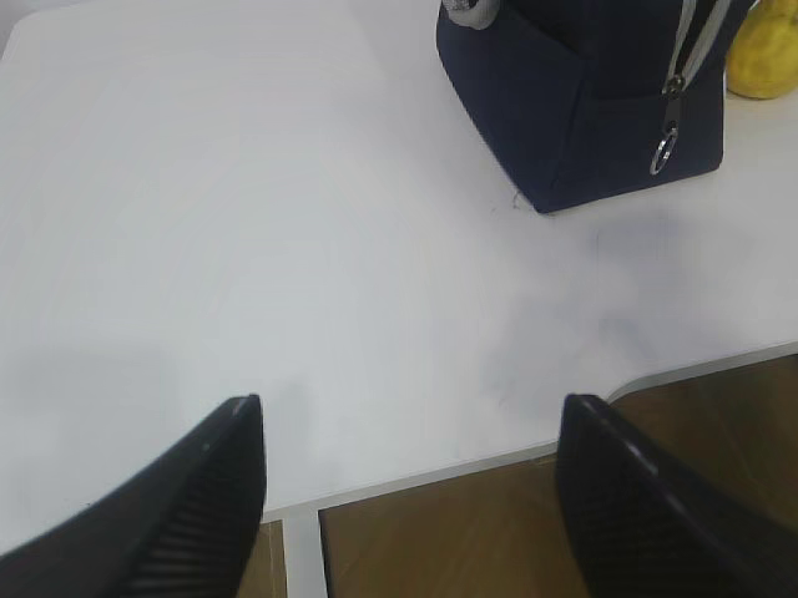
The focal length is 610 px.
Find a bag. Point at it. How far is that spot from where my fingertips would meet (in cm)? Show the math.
Where the fingertips would meet: pixel (410, 440), depth ≈ 12.0 cm
Bag: pixel (587, 112), depth ≈ 35.3 cm
Ahead = object depth − fingertip depth = 35.3 − 12.0 = 23.3 cm
Right of the fingertips ≈ 10.6 cm
Down from the fingertips ≈ -12.7 cm
Straight-line distance = √(ahead² + right² + down²) = √(23.3² + 10.6² + (-12.7)²) = 28.6 cm
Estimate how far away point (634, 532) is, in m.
0.09
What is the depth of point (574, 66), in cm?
33.9
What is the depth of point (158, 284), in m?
0.43
